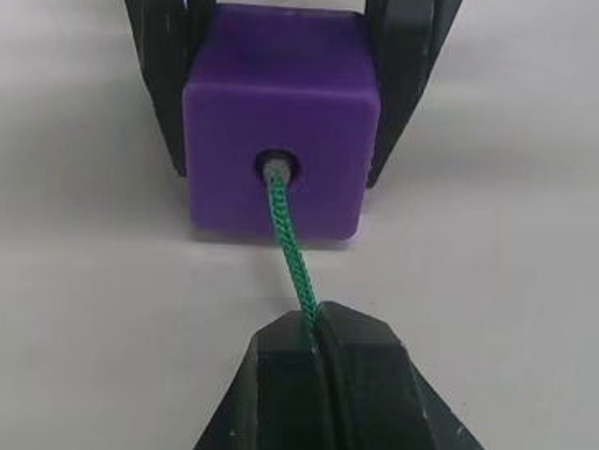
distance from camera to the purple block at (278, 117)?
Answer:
99 millimeters
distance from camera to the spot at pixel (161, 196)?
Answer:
123 millimeters
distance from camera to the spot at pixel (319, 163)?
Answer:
104 millimeters
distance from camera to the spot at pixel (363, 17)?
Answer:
118 millimeters
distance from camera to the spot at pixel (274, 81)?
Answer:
99 millimeters
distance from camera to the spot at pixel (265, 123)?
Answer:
100 millimeters
